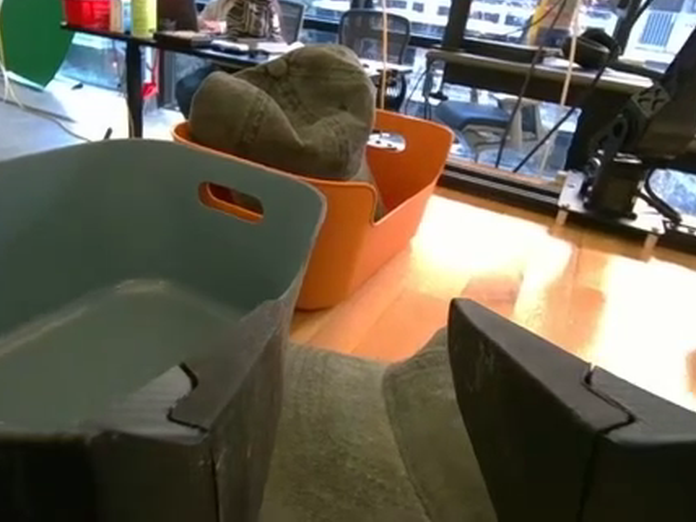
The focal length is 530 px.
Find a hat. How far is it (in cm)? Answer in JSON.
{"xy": [280, 114], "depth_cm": 43.5}
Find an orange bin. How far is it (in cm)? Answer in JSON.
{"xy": [360, 243], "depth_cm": 41.9}
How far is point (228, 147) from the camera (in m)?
0.434
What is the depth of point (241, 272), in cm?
39.9
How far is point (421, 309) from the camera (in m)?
0.455
